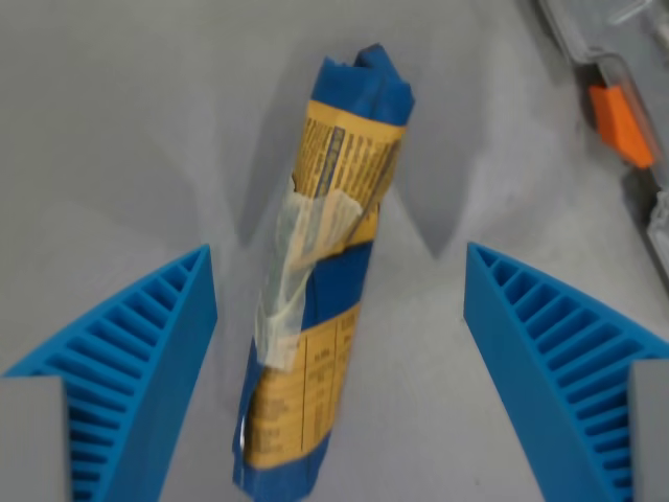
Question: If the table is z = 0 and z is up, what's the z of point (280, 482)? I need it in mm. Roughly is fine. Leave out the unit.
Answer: 33

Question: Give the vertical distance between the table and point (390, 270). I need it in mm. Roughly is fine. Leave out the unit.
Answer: 0

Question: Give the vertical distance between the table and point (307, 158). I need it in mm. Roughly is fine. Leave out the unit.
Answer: 29

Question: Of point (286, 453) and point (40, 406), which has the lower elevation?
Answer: point (286, 453)

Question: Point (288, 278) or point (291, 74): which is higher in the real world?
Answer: point (288, 278)

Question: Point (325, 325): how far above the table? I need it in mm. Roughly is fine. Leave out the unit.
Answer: 26

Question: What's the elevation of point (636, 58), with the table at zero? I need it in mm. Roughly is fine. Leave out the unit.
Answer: 18

